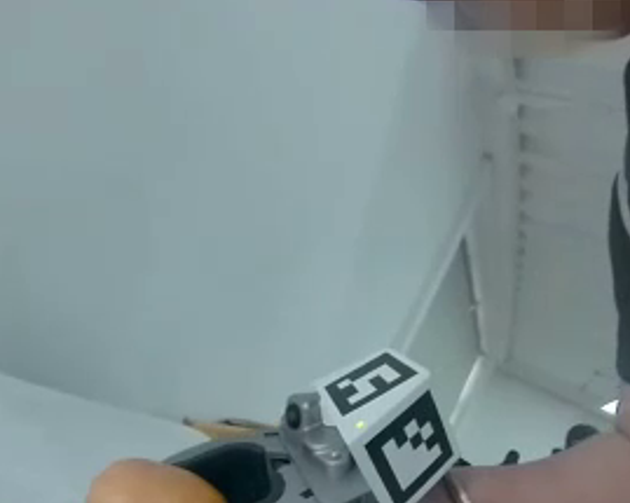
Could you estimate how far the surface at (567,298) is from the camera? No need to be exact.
302 centimeters or so.
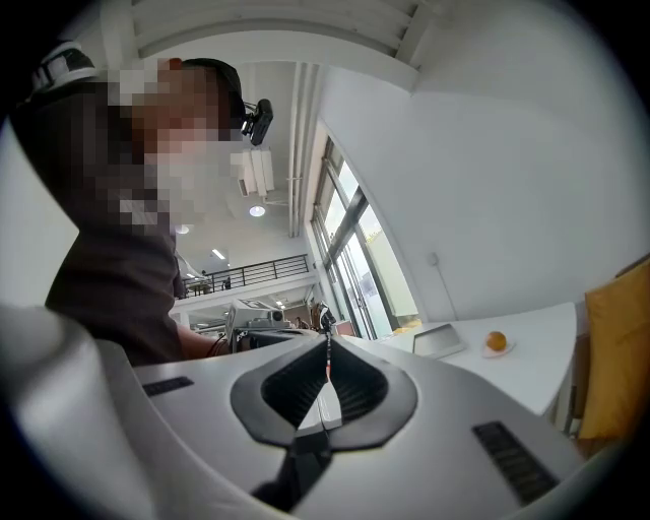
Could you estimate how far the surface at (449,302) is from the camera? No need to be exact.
109 centimeters or so.
